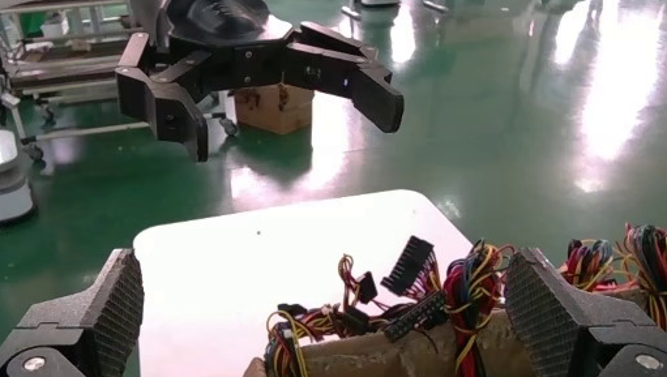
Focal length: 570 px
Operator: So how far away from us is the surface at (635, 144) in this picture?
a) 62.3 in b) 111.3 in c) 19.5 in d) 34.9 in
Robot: b
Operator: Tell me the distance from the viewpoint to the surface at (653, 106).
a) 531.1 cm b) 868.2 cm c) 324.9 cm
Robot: c
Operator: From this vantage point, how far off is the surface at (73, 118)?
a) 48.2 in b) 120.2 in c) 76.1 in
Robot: b
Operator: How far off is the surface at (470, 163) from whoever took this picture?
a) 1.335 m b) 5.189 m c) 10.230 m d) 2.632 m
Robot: d
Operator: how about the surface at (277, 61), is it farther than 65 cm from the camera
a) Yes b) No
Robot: b
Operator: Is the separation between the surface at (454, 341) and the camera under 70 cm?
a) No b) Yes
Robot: b
